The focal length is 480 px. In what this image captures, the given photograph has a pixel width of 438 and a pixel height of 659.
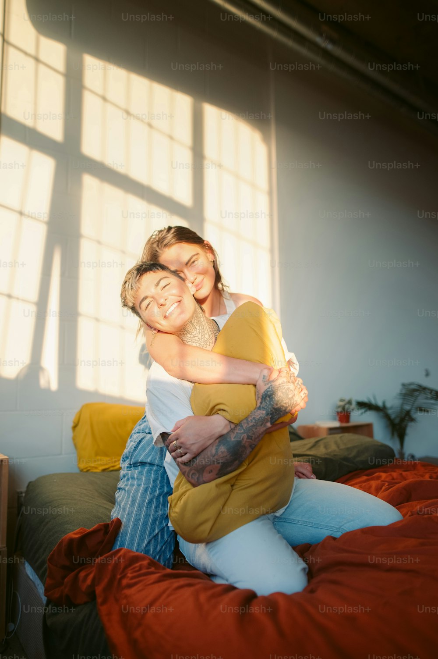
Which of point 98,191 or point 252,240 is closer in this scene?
point 98,191

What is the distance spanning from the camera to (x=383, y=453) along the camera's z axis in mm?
2766

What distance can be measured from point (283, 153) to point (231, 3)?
1294 millimetres

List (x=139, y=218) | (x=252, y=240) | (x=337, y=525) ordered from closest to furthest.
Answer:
(x=337, y=525)
(x=139, y=218)
(x=252, y=240)

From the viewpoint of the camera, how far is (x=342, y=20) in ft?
14.3

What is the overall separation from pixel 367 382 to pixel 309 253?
4.67ft

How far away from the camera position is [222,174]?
12.8 ft

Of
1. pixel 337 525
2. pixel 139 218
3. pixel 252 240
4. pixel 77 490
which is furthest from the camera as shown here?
pixel 252 240

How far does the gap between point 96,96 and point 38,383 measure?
200 cm

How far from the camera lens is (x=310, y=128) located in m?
4.59

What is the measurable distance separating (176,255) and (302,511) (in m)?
1.18

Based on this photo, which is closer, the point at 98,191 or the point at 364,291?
the point at 98,191

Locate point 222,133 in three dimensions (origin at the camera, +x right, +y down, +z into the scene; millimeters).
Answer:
(27, -1627, 3939)

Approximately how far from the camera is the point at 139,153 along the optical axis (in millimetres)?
3459

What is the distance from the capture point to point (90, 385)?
307 cm

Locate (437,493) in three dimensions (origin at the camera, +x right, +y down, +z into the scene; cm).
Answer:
(87, 65, 190)

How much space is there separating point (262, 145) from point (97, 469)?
3035 millimetres

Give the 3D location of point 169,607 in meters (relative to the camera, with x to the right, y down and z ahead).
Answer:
(-0.11, 0.61, 1.05)

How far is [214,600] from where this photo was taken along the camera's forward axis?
107 centimetres

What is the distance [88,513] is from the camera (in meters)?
1.85

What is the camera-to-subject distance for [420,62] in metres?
4.91

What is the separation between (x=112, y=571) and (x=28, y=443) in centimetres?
177

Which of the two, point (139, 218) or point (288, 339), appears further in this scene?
point (288, 339)
